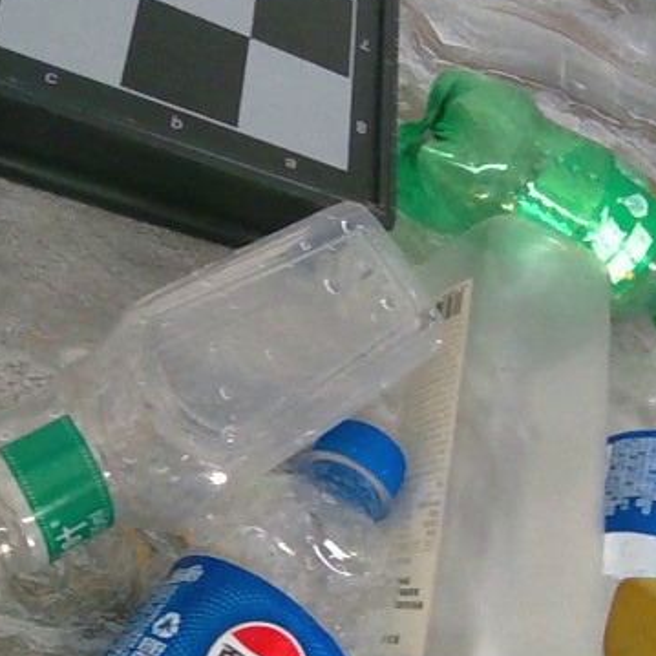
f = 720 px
Input: Suppose a robot must pull the green bottle at pixel (483, 159), not push it, so it ends up further off-centre in the image. Which side of the green bottle at pixel (483, 159) should the gripper hold, right or left?
Output: right
Input: If the gripper swept sideways toward the green bottle at pixel (483, 159), which of its sides, right or left, would the gripper reach first, as seen from the camera?
Output: left
Input: Suppose the planner mirrors the frame horizontally. Which side, right or left, holds the chessboard at pixel (214, 42)?
Output: right
